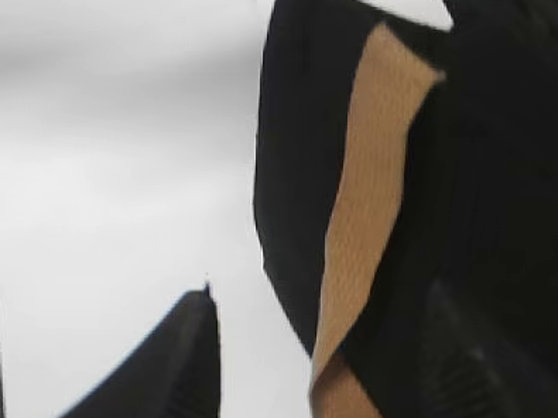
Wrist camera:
the spot at column 455, row 302 ↔ the spot at column 356, row 367 distance (centimeters): 17.8
camera depth of the spot at column 69, row 148 (centimeters): 43.0
the spot at column 455, row 302 z-depth (centimeters): 11.1
distance camera to the spot at column 434, row 328 (centimeters): 10.6
closer: the spot at column 293, row 27 or the spot at column 146, row 100: spot at column 293, row 27
closest to lens, the spot at column 349, row 132 or the spot at column 356, row 367: spot at column 349, row 132
